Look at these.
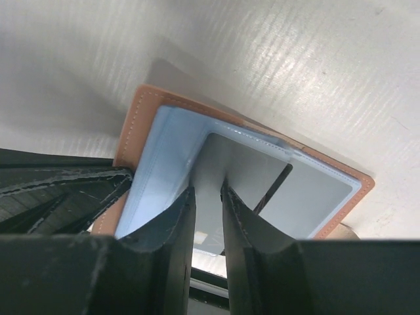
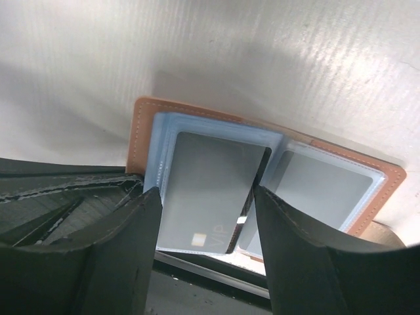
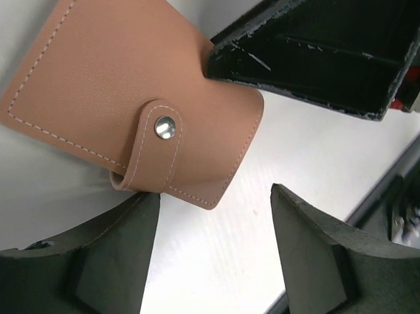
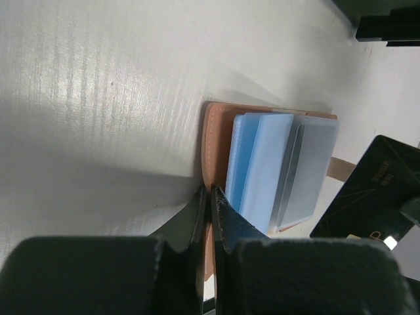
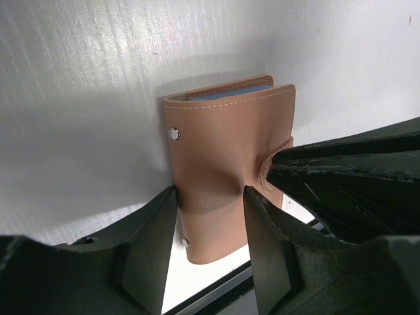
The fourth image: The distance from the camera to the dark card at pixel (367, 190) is 17.7 cm.
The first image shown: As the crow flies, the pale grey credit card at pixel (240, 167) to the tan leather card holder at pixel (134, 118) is 6.6 cm.
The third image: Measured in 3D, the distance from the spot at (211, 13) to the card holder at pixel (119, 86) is 7.2 cm.
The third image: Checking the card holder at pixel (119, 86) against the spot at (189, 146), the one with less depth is the card holder at pixel (119, 86).
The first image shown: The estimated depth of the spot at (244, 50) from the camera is 13.1 cm.
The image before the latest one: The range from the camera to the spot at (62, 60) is 8.7 cm.
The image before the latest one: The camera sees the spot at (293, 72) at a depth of 17.3 cm.
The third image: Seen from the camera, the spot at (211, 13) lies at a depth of 15.1 cm.
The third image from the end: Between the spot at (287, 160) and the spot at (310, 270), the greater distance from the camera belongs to the spot at (287, 160).
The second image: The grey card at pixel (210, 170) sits 14.9 cm from the camera.
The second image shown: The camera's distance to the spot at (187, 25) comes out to 13.4 cm.
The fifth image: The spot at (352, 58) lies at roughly 19.4 cm from the camera.
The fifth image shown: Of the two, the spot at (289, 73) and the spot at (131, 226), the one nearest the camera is the spot at (131, 226).
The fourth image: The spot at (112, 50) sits 9.6 cm from the camera.
